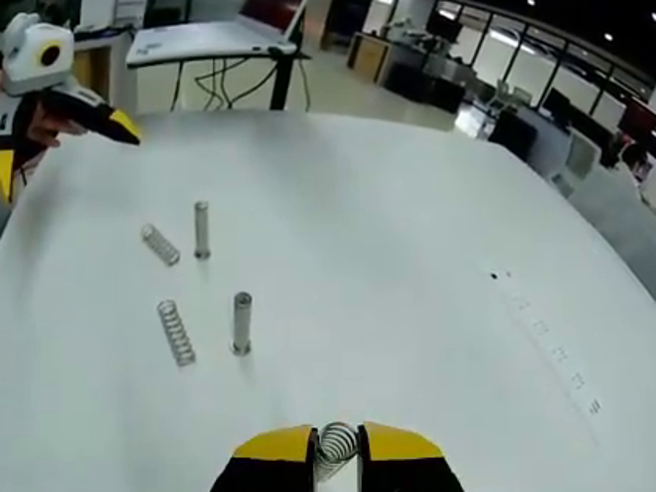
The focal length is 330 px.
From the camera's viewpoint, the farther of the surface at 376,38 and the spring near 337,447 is the surface at 376,38.
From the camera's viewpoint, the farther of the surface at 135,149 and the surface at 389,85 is the surface at 389,85.
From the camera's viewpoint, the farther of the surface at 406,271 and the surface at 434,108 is the surface at 434,108.
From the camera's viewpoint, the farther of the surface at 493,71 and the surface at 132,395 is the surface at 493,71.
